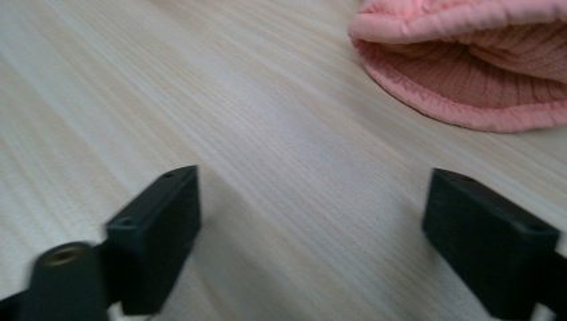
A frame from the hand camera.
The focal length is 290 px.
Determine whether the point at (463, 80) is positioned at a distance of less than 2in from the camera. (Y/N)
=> N.
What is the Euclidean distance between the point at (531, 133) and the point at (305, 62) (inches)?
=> My estimate is 4.0in.
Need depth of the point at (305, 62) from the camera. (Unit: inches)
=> 5.5in, roughly.
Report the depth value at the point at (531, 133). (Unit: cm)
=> Estimated at 12.0cm.
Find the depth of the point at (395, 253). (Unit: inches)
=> Maybe 3.9in.
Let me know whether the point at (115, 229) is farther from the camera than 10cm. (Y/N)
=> N.
